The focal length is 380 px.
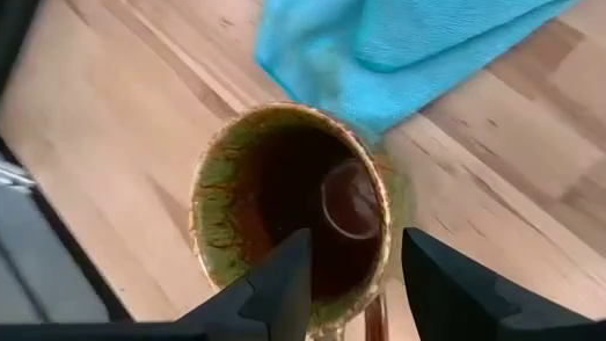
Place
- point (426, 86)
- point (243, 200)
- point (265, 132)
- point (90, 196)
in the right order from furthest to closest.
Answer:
point (90, 196) > point (426, 86) > point (243, 200) > point (265, 132)

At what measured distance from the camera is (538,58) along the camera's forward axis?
213mm

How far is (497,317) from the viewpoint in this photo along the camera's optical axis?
0.058m

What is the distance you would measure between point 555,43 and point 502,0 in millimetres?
40

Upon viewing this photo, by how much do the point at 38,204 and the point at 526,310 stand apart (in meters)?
0.527

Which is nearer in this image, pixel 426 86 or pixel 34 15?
pixel 426 86

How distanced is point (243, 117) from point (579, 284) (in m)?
0.209

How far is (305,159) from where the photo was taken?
0.241 m

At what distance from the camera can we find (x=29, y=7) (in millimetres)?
450

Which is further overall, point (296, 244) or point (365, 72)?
point (365, 72)

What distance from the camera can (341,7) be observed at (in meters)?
0.253

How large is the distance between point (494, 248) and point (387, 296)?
7.7 cm

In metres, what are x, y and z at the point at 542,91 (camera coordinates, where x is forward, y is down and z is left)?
(0.212, -0.047, -0.141)

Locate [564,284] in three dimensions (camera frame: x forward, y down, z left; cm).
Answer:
(20.8, 6.7, -15.3)

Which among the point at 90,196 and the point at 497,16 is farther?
the point at 90,196

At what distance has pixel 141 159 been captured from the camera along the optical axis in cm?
37.0

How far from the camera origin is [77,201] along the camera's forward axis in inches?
16.50

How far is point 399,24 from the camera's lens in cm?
23.5

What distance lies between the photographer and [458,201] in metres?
0.235

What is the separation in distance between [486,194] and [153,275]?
30.2 centimetres

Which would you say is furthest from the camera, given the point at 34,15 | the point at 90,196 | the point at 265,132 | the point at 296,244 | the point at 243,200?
the point at 34,15

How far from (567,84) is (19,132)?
22.22 inches

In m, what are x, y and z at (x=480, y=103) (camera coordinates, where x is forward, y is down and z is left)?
(0.228, -0.042, -0.111)
